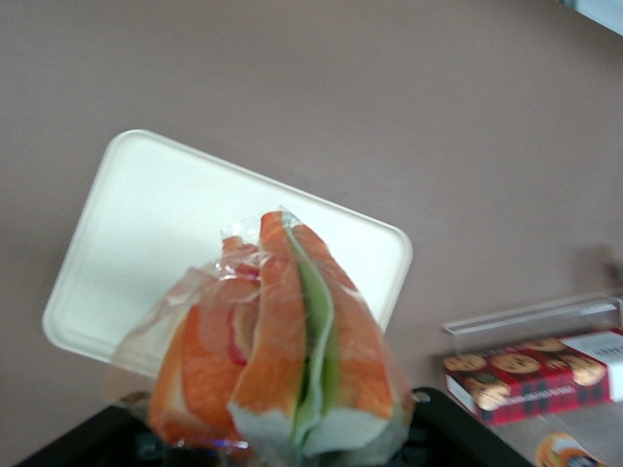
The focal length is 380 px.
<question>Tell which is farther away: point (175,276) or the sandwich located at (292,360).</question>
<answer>Looks like point (175,276).</answer>
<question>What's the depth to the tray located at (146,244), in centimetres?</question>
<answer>44.7 centimetres, roughly.</answer>
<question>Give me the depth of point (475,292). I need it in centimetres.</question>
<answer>About 49.3 centimetres from the camera.</answer>
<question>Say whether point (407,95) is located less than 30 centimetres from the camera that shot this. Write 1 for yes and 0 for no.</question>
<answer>0</answer>
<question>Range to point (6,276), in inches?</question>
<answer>Depth: 17.0 inches.</answer>
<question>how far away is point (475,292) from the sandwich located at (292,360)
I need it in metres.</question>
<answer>Best guess: 0.472 metres.</answer>
